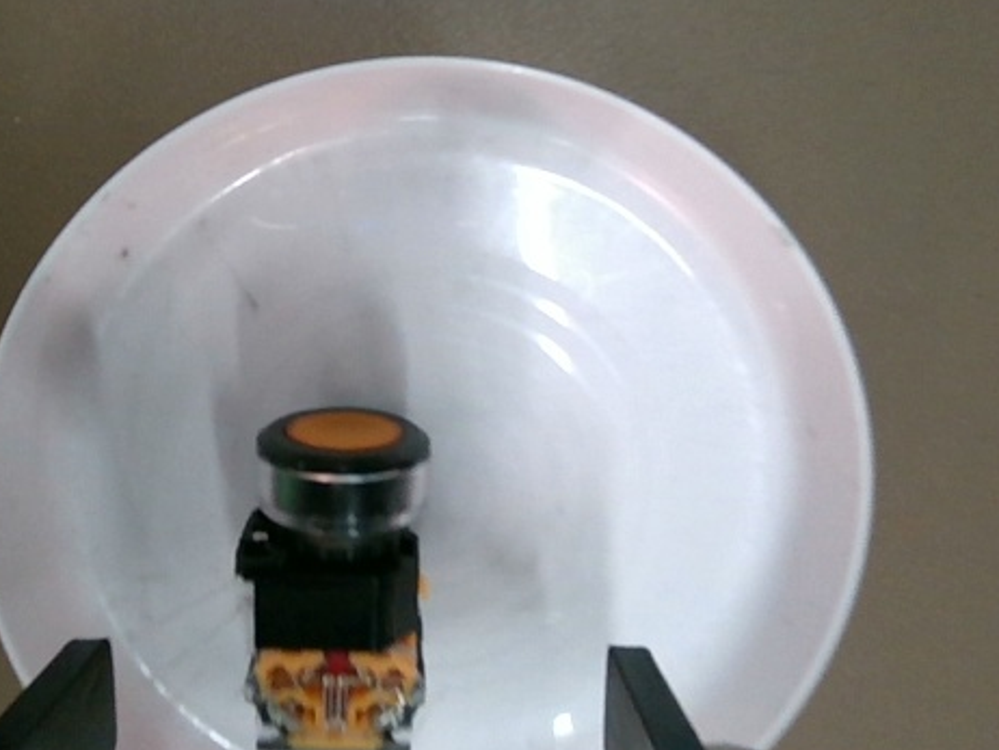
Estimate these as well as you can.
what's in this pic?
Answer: A push-button switch with an orange cap sits on a round white plate, with dark gripper fingers at the bottom edge.
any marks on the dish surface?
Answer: Yes, it has dark smudges and a few small specks.
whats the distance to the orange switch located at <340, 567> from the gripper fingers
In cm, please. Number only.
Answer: 2.2
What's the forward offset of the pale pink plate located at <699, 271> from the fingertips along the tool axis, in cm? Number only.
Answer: 1.3
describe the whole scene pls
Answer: A round, shallow white dish with a pinkish rim rests on a plain brownish surface. On it is a push-button component with an orange top, a metal collar and a black and orange body. Two dark gripper fingers show at the bottom of the frame, one on either side of the component.
